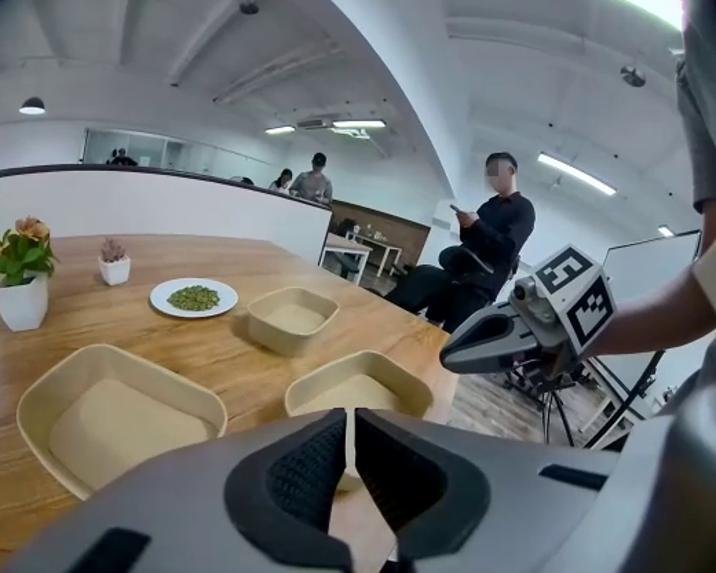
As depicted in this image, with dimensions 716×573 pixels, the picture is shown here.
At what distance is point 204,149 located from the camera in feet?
14.237

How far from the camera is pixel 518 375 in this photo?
6.552 feet

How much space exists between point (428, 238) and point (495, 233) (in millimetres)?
3429

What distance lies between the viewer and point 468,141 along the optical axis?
325.3 cm

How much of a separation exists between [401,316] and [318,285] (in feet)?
0.853

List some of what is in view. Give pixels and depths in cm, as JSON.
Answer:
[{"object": "seated person", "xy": [481, 247], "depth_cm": 114.3}]

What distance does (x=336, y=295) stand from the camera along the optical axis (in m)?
0.585

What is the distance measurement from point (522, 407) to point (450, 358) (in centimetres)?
237.2

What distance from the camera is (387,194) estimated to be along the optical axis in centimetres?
475.9

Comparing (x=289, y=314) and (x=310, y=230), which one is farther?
(x=310, y=230)

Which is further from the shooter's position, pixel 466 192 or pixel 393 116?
pixel 466 192

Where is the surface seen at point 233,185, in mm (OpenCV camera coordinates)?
(-527, -446, 772)

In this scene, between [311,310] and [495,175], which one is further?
[495,175]

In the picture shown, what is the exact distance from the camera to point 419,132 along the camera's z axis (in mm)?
2050

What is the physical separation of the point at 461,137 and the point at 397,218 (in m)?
2.214

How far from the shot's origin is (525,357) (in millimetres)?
179

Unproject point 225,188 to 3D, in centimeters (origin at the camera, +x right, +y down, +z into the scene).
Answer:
(-55.2, -42.7, 74.9)

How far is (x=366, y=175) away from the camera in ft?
16.180
